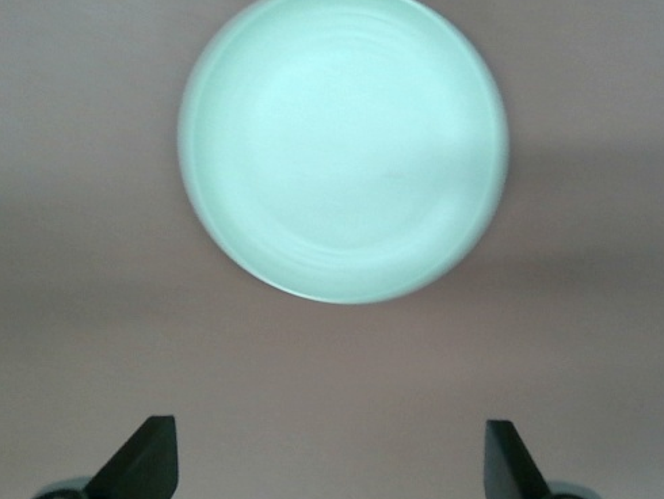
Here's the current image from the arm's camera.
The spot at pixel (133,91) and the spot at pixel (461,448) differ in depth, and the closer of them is the spot at pixel (133,91).
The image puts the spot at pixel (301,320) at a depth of 44.0 cm.
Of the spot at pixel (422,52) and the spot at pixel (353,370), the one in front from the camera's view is the spot at pixel (422,52).
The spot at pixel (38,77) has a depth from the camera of 39.7 cm.
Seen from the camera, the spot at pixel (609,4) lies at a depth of 34.7 cm.
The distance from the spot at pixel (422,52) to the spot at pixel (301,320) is 23.0 cm.
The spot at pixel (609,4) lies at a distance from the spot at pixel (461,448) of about 37.7 cm.
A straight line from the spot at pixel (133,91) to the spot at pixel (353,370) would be 28.0 cm long.
